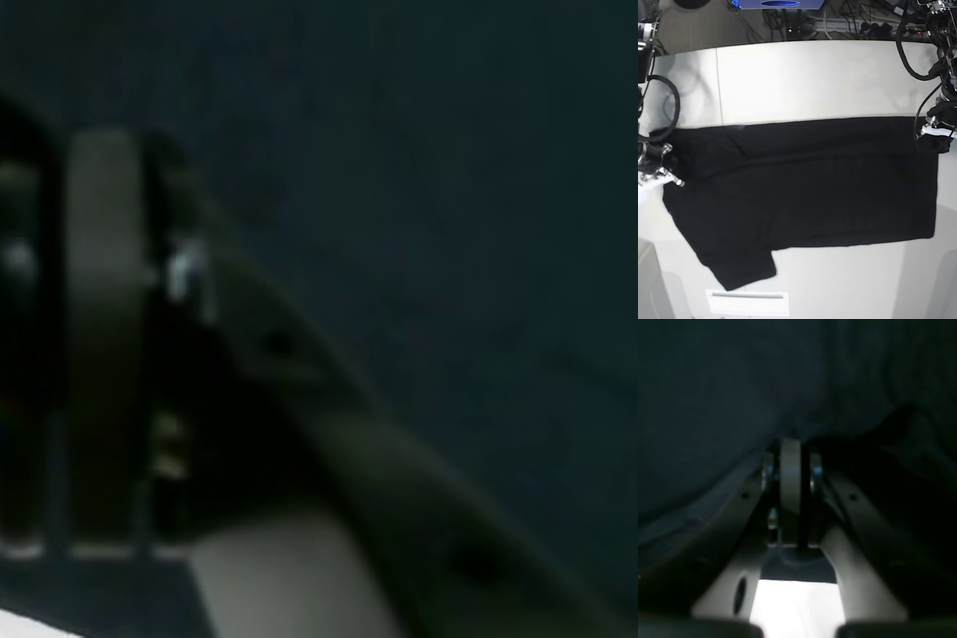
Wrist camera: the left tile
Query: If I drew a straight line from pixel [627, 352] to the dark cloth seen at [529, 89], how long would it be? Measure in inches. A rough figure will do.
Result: 3 in.
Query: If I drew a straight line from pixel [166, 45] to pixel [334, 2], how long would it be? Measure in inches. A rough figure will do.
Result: 2 in.
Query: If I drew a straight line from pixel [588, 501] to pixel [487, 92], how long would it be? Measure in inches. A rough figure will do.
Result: 4 in.
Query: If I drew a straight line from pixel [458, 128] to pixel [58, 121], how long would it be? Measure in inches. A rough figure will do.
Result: 4 in.
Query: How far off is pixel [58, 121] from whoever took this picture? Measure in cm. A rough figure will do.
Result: 21 cm.
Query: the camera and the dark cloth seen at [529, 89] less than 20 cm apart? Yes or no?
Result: No.
